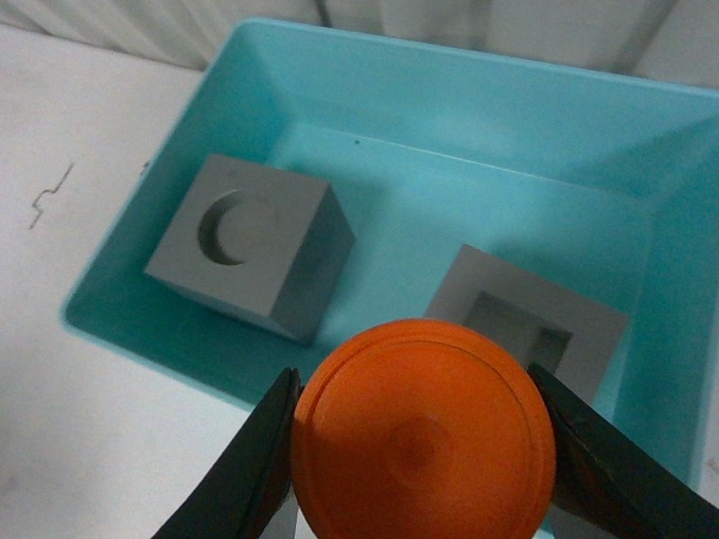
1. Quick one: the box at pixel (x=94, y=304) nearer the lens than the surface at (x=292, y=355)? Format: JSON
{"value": true}
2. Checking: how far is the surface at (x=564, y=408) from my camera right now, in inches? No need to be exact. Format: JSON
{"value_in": 3}
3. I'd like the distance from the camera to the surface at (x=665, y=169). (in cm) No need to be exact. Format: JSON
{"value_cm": 30}
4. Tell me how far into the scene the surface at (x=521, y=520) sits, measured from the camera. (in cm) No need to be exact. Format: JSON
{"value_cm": 8}
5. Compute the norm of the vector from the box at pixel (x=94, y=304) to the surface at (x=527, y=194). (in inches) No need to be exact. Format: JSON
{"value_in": 12}
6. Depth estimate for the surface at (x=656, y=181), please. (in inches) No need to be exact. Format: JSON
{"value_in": 13}
